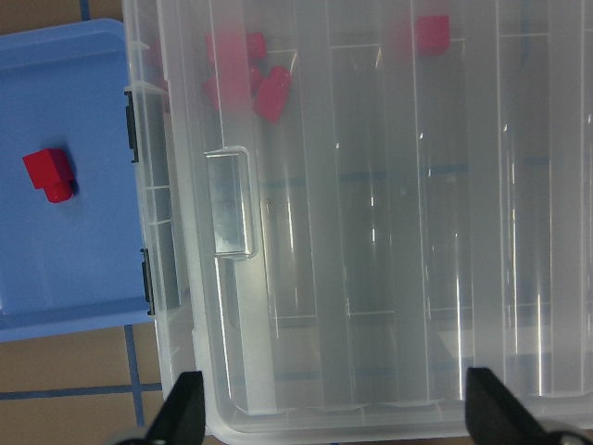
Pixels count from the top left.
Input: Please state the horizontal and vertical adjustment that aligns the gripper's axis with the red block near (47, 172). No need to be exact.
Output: Move the gripper 29 centimetres to the left and 8 centimetres up.
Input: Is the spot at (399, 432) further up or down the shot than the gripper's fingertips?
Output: The spot at (399, 432) is further down in the shot.
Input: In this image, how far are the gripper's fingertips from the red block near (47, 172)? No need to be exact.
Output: Close to 43 centimetres.
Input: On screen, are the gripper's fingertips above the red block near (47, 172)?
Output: No.
